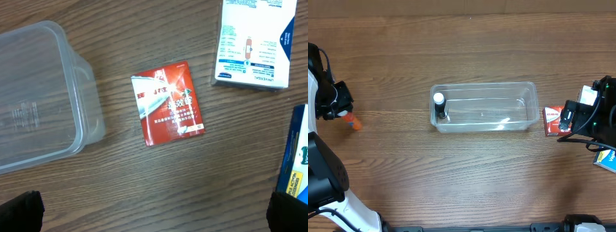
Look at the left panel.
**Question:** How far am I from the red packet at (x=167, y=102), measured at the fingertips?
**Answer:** 0.19 m

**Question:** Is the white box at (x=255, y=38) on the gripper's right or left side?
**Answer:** right

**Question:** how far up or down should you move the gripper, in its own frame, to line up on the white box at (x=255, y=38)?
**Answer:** up by 0.04 m

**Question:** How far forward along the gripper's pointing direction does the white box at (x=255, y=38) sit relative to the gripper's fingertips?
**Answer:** 0.20 m

